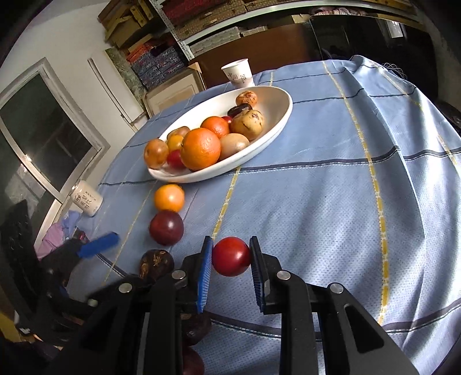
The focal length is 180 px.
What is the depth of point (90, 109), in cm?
96.8
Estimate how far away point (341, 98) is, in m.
0.232
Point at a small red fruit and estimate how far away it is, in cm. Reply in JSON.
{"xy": [231, 256], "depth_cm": 10.9}
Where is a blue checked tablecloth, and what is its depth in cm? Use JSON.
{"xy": [331, 202], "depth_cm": 14.2}
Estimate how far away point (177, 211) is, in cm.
20.4
